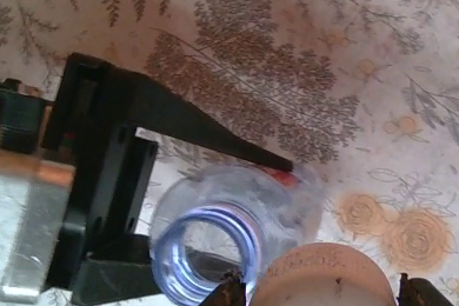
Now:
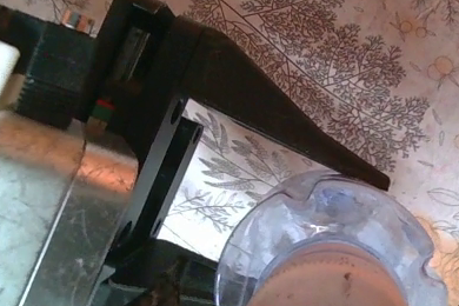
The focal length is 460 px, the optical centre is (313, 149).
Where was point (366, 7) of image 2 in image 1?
[297, 28]
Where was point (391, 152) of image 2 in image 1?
[333, 144]
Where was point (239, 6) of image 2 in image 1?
[194, 42]
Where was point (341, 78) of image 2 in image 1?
[284, 89]
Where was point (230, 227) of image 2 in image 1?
hidden
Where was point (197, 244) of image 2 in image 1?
hidden
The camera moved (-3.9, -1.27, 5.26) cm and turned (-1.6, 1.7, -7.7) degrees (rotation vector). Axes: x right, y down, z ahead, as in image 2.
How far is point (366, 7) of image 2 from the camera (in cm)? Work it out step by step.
Match in image 1: (297, 28)
Lens distortion: small
Corrected for the turn = (297, 28) rotated by (1.6, -1.7, 7.7) degrees = (301, 12)
Shift in x = 301 - 366 = -65 px
Pixels from centre = 301 - 313 = -12 px
Depth = (focal length × move right - pixels from centre × move ahead) / shift = (460 × (-3.9) - (-12) × 5.26) / (-65) = (-1794 - (-63.12)) / (-65) = -1730.88 / (-65) = 26.6 cm
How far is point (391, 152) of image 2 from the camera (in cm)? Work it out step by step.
Match in image 1: (333, 144)
Lens distortion: small
Corrected for the turn = (333, 144) rotated by (1.6, -1.7, 7.7) degrees = (321, 133)
Shift in x = 321 - 391 = -70 px
Pixels from centre = 321 - 313 = 8 px
Depth = (focal length × move right - pixels from centre × move ahead) / shift = (460 × (-3.9) - 8 × 5.26) / (-70) = (-1794 - 42.08) / (-70) = -1836.08 / (-70) = 26.2 cm
